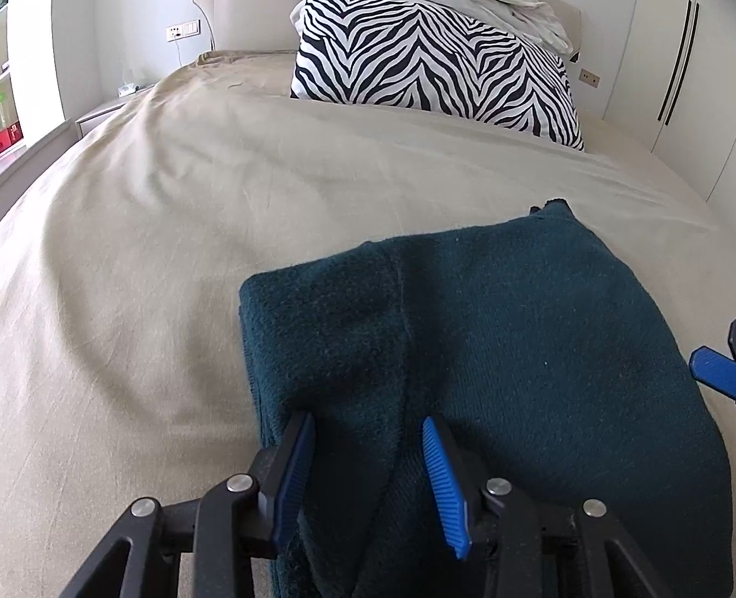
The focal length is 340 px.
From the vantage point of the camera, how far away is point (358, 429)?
111 millimetres

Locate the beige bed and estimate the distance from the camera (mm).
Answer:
(145, 285), 168 mm

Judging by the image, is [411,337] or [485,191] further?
[485,191]

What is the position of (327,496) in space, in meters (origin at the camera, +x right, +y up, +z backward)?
(-0.013, -0.064, -0.096)

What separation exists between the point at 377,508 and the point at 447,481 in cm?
3.4

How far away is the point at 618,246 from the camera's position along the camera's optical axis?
0.276 m

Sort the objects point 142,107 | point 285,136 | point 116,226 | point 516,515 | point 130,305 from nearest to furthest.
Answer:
point 516,515 < point 130,305 < point 116,226 < point 285,136 < point 142,107

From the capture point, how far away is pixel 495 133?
18.05 inches

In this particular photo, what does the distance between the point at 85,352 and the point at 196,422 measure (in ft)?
0.271

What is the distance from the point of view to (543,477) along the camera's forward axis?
0.095 metres

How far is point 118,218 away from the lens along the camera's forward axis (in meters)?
0.214

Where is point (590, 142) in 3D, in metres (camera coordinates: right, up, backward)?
(0.531, 0.398, -0.622)

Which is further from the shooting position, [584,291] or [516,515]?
[584,291]

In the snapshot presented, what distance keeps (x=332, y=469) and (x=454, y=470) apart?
0.144ft

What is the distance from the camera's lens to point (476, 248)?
17.5 cm

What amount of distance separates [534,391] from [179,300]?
177 millimetres

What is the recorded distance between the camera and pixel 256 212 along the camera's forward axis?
22.8 centimetres

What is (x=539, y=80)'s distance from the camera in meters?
0.525
